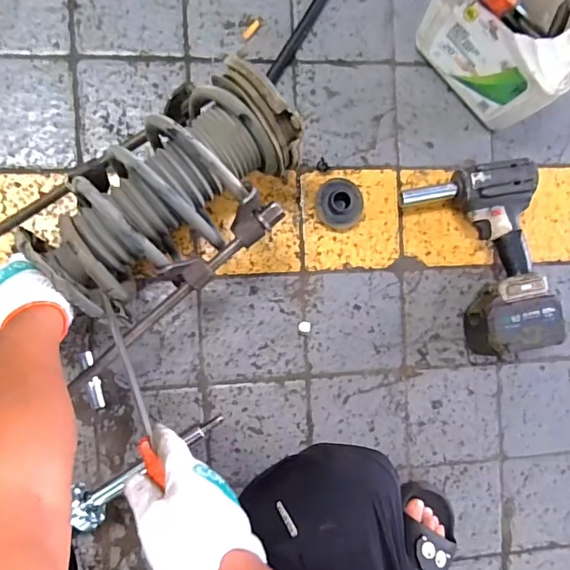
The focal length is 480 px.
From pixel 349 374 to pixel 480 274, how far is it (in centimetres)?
26.2

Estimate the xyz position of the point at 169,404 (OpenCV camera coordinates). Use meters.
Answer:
(-0.167, 0.174, 0.678)

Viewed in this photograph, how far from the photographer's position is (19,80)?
2.254 feet

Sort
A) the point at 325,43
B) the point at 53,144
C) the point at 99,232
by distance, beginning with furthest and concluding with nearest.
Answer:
1. the point at 325,43
2. the point at 53,144
3. the point at 99,232

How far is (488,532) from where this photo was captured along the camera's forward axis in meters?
0.724

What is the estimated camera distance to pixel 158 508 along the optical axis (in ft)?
1.160

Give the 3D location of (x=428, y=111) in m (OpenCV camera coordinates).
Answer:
(0.222, -0.265, 0.782)

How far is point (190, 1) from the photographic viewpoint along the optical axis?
0.737 m

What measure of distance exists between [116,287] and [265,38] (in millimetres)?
438

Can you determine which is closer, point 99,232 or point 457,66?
point 99,232

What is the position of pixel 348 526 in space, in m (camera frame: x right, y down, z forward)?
(0.059, 0.225, 0.425)

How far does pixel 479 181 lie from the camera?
0.703m

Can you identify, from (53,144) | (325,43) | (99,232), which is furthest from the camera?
(325,43)

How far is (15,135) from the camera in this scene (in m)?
0.679

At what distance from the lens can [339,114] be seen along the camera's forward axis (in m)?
0.757

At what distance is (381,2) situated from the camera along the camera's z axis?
0.784m

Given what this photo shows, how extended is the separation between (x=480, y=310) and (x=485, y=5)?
0.385 meters

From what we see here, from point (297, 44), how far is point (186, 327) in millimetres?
447

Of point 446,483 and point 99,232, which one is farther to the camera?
point 446,483

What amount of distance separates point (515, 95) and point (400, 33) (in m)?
0.205

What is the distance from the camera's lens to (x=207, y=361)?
0.690 metres

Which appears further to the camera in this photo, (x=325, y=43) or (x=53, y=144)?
(x=325, y=43)

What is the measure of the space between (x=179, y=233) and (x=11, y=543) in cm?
49.6
